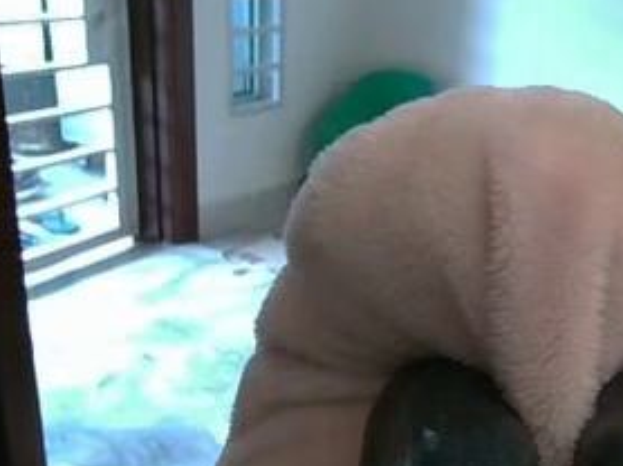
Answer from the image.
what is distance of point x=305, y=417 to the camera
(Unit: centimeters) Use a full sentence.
The estimated depth of point x=305, y=417 from the camera is 10.7 centimeters.
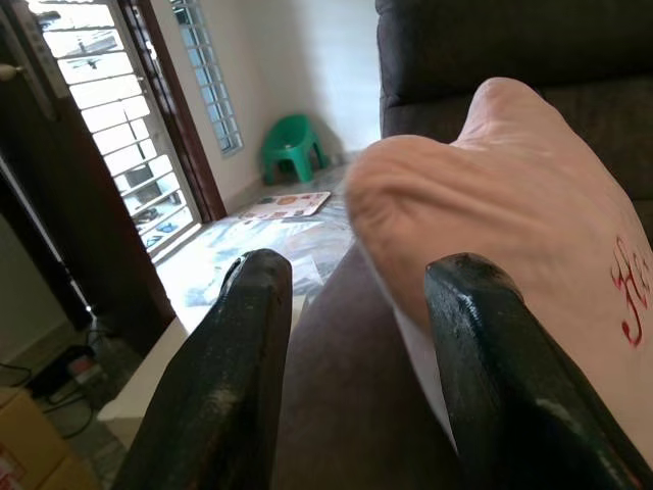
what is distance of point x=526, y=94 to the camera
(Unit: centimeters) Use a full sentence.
The estimated depth of point x=526, y=94 from the camera is 46.6 centimeters.
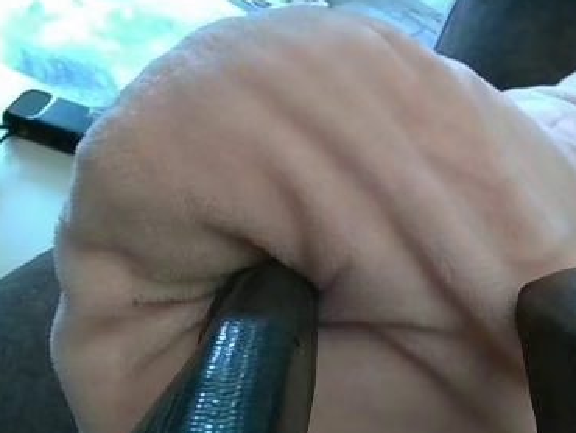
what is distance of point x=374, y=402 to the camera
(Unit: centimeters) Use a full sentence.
The estimated depth of point x=374, y=402 from the camera is 10.4 centimeters.
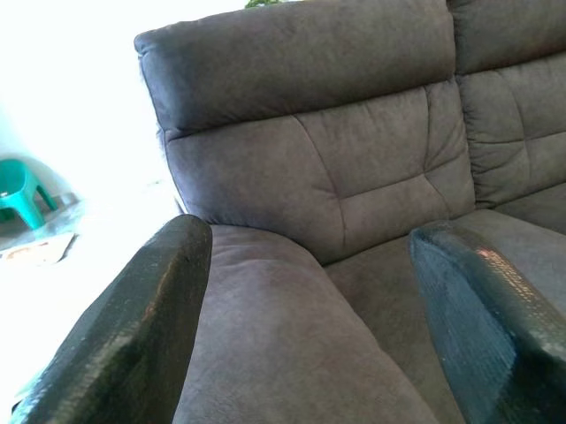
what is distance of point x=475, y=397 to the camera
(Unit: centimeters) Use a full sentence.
The estimated depth of point x=475, y=397 from the camera is 6.8 centimeters.
